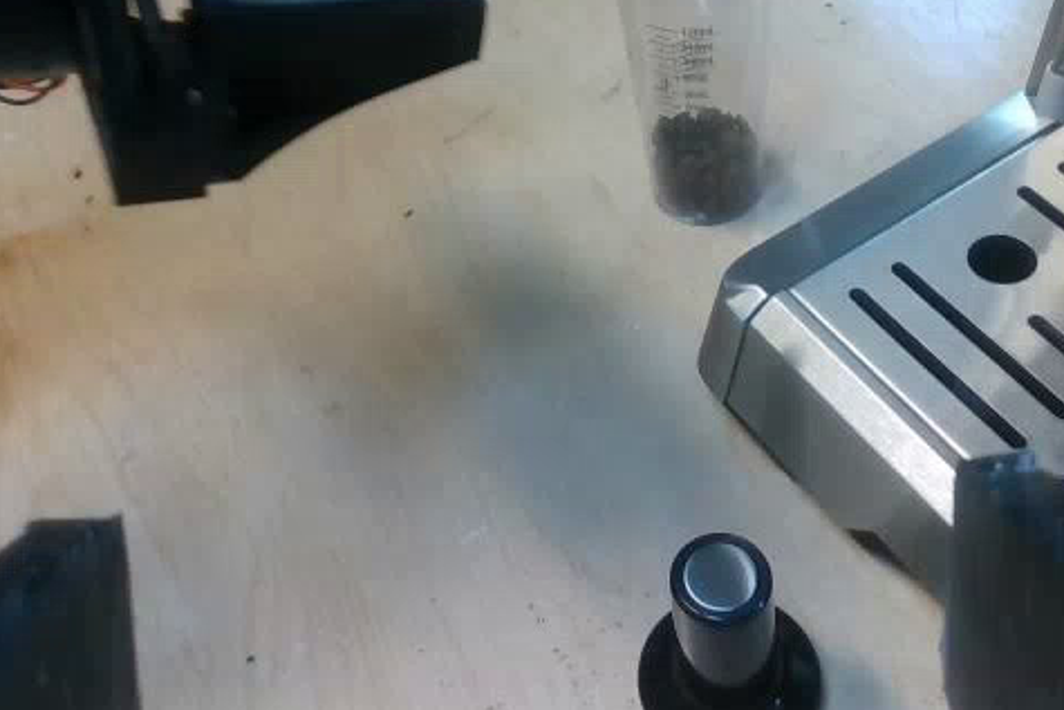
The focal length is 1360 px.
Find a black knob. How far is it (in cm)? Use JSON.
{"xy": [729, 634], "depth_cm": 33.1}
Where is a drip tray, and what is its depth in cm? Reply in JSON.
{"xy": [993, 328], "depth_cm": 38.3}
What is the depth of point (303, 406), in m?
0.475
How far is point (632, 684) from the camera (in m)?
0.392
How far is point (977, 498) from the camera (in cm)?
10.3
